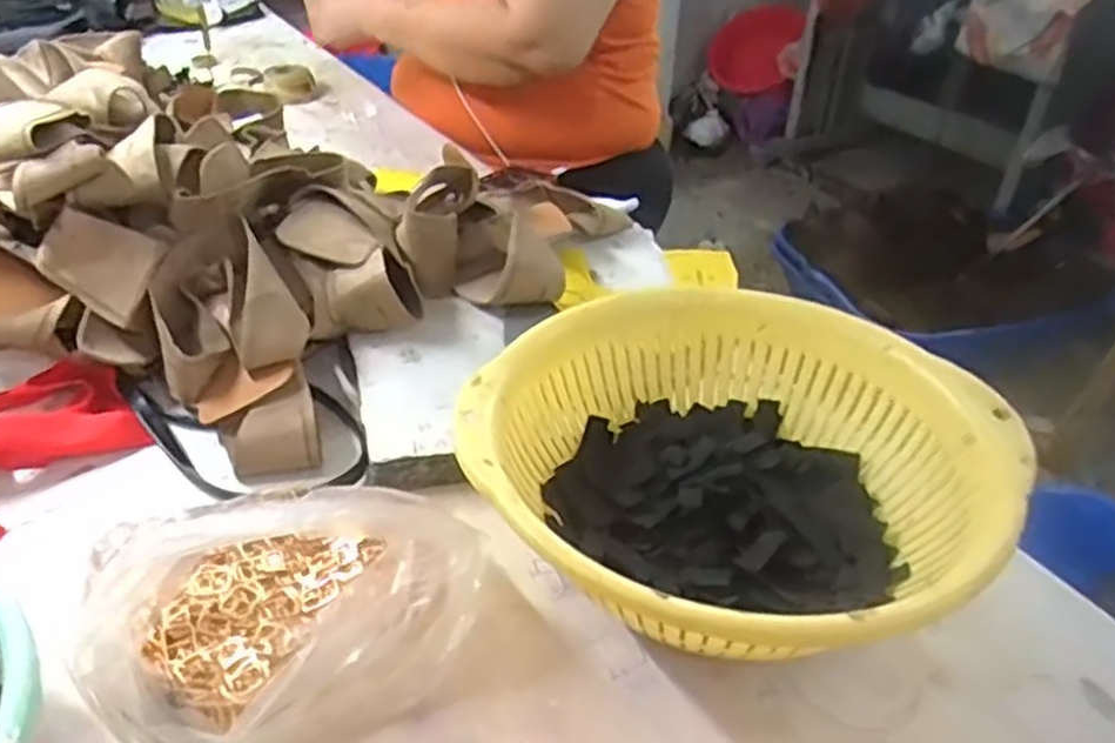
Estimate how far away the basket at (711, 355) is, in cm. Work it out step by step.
Edges: (454, 402), (1019, 544)
Real span ≈ 34.4 cm
Span in the image = √((1019 - 454)² + (544 - 402)²) = 583 px
Focal length ≈ 890 px
Depth = focal length × real span / span in the image = 890 × 34.4 / 583 = 52.5 cm
